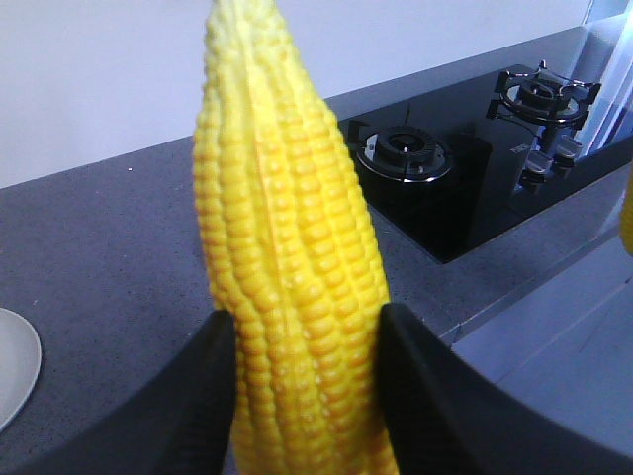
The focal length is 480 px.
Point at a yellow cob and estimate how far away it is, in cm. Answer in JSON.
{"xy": [295, 262], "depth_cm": 10.7}
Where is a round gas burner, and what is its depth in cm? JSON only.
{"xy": [406, 153], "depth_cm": 81.9}
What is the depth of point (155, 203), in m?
0.739
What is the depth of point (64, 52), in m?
0.695
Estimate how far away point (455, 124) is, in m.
0.964
